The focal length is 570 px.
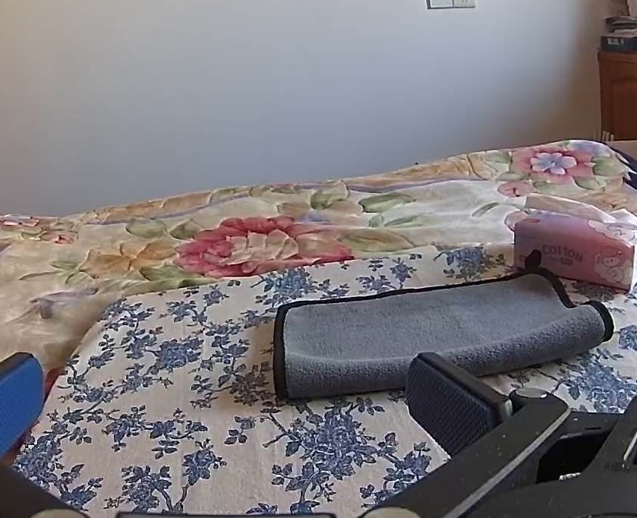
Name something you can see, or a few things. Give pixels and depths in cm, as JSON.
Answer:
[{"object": "blue-flowered cloth", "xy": [193, 385], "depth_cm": 46.9}, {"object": "flowered bedspread", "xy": [87, 248], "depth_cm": 88.5}, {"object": "grey towel", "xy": [436, 332], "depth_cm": 51.1}, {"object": "pink tissue box", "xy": [581, 252], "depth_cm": 58.3}]

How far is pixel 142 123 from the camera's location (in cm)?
173.5

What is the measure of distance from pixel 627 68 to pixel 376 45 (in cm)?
88.8

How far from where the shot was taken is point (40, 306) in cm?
67.9

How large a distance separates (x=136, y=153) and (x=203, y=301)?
1.281m

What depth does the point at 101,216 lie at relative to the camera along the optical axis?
3.423 feet

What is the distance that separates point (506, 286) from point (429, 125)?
1352 mm

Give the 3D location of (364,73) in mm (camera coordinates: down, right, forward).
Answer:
(-595, 159, 1761)

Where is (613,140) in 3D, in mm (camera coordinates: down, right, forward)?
(-402, 1083, 1821)

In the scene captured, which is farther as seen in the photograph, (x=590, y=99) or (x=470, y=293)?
(x=590, y=99)

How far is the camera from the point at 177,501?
0.330 m

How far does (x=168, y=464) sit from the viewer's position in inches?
14.42

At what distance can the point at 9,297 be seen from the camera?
2.282 feet

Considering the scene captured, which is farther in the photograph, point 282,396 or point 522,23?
point 522,23

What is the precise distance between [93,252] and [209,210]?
0.232 m

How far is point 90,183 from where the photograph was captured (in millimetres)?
1781

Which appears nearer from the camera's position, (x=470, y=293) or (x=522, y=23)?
(x=470, y=293)

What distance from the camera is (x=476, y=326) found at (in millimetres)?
514
